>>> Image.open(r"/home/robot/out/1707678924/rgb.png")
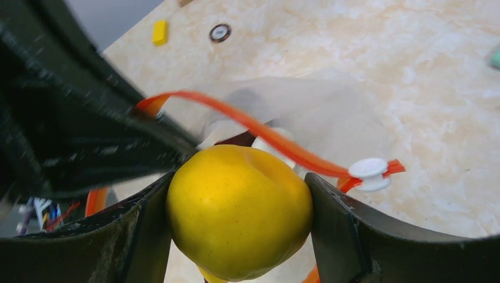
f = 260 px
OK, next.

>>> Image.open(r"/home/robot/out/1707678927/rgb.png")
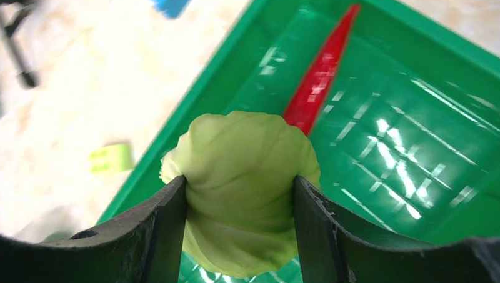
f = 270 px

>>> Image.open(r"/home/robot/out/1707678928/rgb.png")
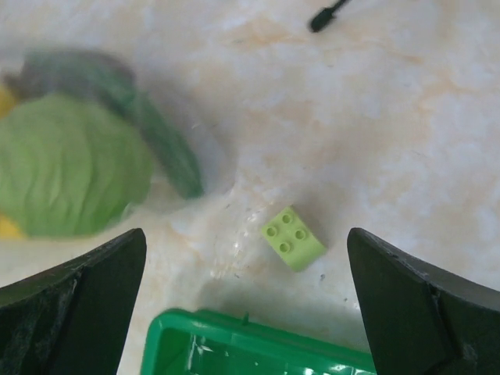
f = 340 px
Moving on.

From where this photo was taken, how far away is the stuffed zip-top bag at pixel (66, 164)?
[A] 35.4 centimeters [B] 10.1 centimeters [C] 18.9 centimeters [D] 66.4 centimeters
C
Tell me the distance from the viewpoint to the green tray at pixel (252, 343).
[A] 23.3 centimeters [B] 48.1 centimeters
A
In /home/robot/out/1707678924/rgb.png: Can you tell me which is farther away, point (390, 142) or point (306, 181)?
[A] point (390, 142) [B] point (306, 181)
A
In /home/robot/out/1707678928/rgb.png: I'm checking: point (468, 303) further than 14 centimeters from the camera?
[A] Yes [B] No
B
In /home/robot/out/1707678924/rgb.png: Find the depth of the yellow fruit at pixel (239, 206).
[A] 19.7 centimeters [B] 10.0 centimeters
B
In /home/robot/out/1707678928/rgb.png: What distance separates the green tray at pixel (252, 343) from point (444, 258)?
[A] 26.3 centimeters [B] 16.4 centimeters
B
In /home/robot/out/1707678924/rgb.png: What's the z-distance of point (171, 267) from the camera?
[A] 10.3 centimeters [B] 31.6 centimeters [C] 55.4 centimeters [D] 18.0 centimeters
B
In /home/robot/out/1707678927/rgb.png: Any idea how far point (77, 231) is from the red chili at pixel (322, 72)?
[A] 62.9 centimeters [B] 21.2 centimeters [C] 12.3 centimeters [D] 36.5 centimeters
D
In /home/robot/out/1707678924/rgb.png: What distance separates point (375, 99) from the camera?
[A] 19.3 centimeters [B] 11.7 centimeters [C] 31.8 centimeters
C
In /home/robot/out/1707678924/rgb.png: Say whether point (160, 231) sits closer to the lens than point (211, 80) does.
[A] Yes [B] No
A
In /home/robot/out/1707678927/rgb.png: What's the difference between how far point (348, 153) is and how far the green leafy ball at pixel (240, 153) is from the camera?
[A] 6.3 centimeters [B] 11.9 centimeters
B
